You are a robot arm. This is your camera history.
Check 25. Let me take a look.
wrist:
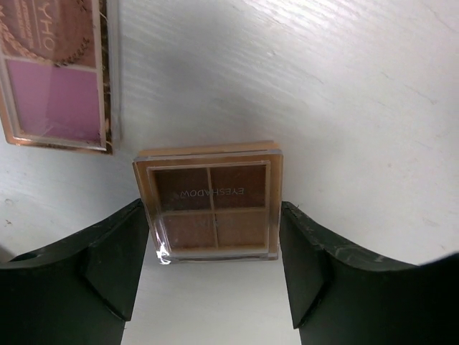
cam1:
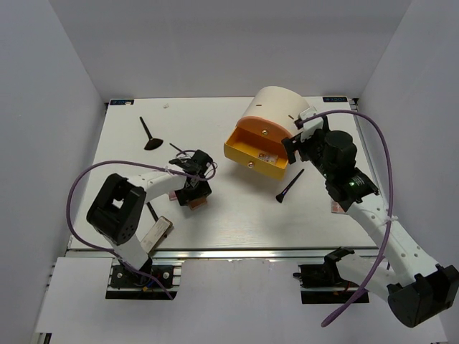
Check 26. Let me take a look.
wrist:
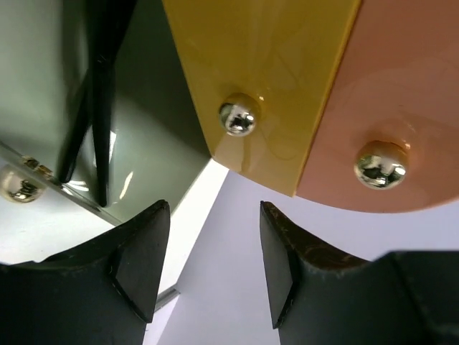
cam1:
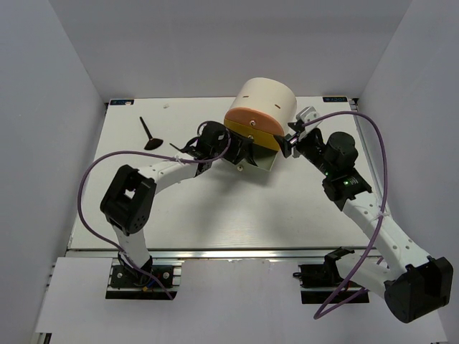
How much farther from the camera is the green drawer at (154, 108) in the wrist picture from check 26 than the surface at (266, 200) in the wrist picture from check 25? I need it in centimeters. 10.7
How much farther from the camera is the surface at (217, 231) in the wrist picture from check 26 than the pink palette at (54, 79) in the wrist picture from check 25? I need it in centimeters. 59.2
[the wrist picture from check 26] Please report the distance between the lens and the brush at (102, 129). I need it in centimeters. 20.0
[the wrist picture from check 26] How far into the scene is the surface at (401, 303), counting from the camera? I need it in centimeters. 3.4
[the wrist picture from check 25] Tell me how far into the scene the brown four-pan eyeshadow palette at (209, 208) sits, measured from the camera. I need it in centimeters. 13.6
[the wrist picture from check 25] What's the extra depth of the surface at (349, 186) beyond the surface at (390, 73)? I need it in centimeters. 3.0
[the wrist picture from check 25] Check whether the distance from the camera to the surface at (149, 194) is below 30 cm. Yes
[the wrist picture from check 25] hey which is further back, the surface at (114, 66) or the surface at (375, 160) surface at (375, 160)
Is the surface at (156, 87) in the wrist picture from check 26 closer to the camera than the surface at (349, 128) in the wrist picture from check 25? No
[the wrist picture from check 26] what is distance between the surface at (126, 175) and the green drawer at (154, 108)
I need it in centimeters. 6.2
